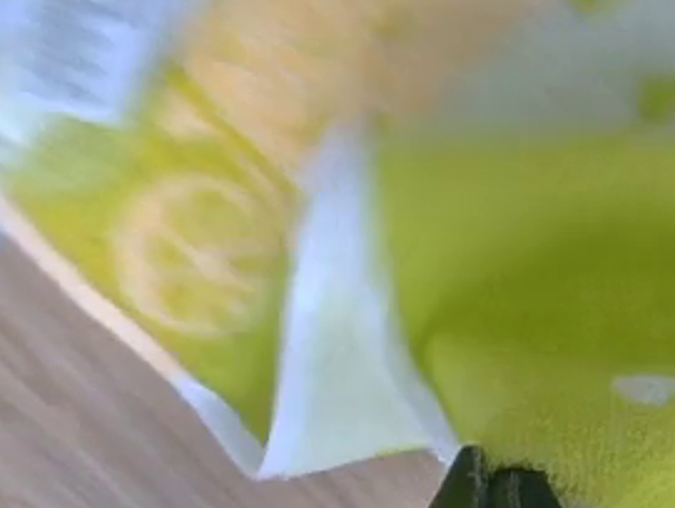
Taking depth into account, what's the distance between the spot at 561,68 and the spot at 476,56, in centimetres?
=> Close to 1.7cm.
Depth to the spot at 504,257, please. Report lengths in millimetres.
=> The spot at 504,257 sits about 185mm away.
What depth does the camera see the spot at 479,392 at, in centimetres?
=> I'd estimate 17.5cm.
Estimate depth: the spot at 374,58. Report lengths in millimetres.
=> I'd say 204mm.
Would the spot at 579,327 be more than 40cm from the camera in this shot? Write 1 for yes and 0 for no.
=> 0
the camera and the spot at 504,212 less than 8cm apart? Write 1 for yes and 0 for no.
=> 0
